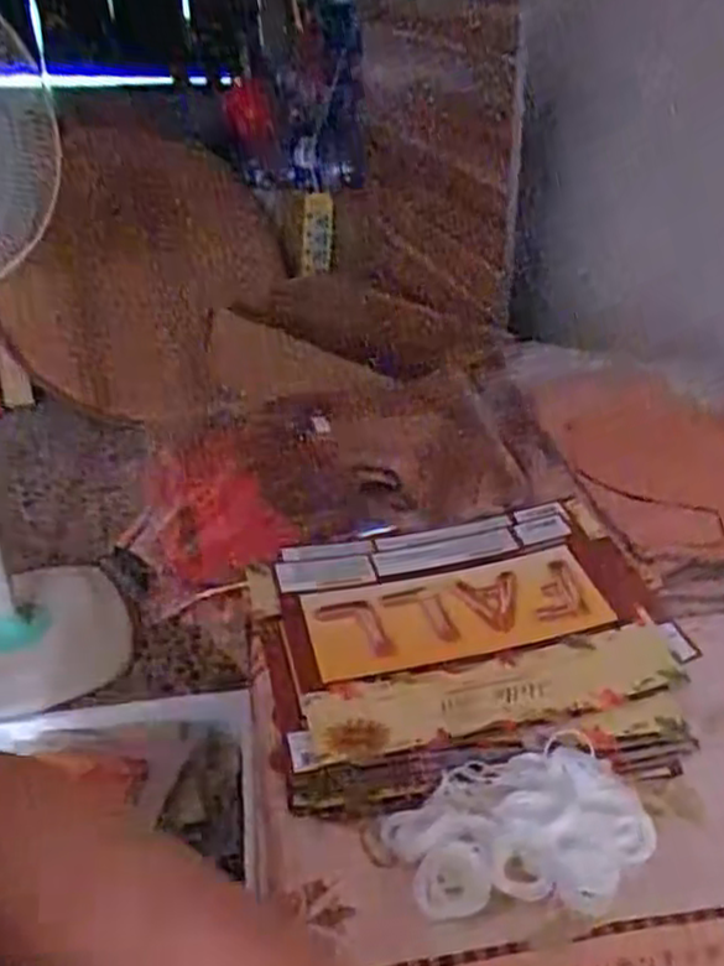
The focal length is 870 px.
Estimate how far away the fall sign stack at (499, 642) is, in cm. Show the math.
Endpoints: (275, 720), (697, 647)
Real span ≈ 24.6 cm
Span in pixels = √((697 − 275)² + (720 − 647)²) = 428 px
Depth = focal length × real span ÷ span in pixels = 870 × 24.6 ÷ 428 = 50.0 cm
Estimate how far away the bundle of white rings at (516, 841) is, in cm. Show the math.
Endpoints: (380, 859), (634, 789)
Real span ≈ 12.1 cm
Span in pixels = √((634 − 380)² + (859 − 789)²) = 263 px
Depth = focal length × real span ÷ span in pixels = 870 × 12.1 ÷ 263 = 40.0 cm
